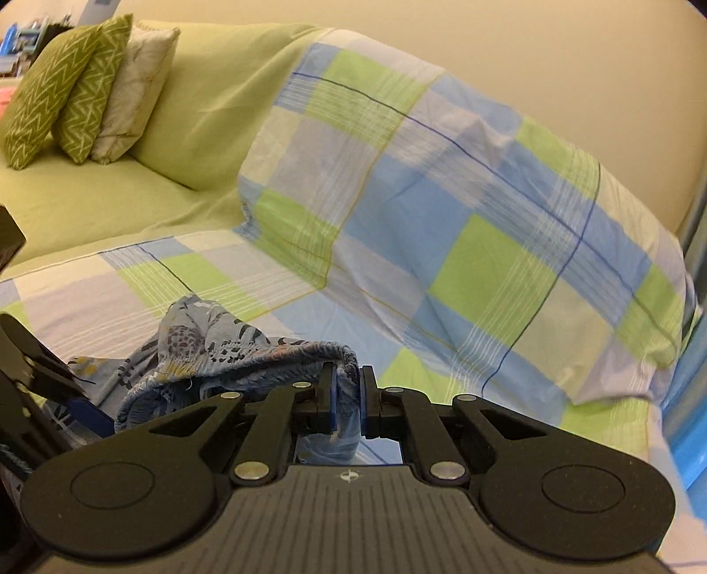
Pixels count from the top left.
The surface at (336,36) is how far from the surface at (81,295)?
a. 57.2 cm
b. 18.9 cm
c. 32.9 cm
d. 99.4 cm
a
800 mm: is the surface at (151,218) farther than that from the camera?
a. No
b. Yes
a
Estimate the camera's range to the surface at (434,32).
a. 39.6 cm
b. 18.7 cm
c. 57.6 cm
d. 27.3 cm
c
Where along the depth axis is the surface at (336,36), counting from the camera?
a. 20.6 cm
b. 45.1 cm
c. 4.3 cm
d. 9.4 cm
b
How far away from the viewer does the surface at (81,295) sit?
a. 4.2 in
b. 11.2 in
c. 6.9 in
b
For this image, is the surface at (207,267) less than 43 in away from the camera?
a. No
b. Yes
b
